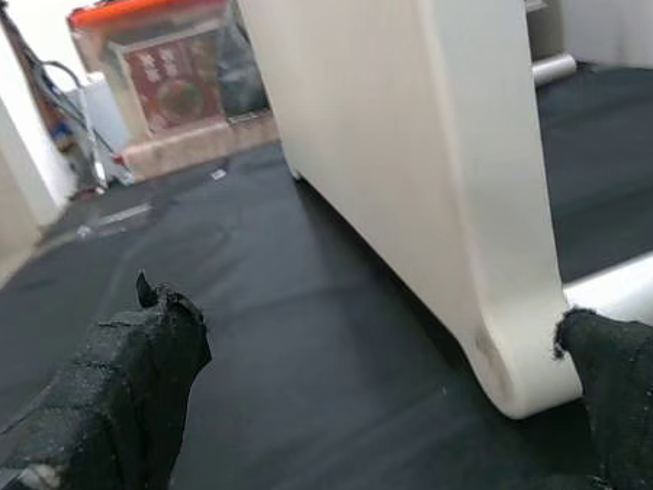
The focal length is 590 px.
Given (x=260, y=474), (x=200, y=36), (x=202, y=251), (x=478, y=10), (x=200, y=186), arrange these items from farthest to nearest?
(x=200, y=36)
(x=200, y=186)
(x=202, y=251)
(x=260, y=474)
(x=478, y=10)

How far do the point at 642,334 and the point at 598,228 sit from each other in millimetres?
359

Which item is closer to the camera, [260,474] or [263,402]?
[260,474]

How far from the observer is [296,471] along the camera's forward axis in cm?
27.2

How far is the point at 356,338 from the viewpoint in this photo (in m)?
0.363

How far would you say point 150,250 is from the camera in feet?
2.021

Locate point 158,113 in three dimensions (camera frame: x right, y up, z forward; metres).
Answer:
(-0.344, 0.270, 1.231)

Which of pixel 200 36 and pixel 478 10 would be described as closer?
pixel 478 10

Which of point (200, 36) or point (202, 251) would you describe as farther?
point (200, 36)

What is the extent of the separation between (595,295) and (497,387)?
6.1 cm

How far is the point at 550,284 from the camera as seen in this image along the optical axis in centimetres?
23.7

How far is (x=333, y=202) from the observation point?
0.515 m

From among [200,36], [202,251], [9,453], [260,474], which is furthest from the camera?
[200,36]

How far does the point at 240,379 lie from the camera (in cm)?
35.9

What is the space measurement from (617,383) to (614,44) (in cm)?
82.1

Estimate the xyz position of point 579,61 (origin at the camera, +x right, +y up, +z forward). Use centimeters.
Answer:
(37.3, 26.9, 85.4)

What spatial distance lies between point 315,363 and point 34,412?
28.8 cm

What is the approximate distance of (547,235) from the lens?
23.0 cm

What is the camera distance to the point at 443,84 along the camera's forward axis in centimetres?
20.3

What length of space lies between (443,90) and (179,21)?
1.099 meters

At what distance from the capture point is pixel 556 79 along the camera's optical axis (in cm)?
80.3

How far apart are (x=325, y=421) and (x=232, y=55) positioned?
3.363 feet

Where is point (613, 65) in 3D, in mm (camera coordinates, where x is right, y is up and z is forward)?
(387, 242, 782)
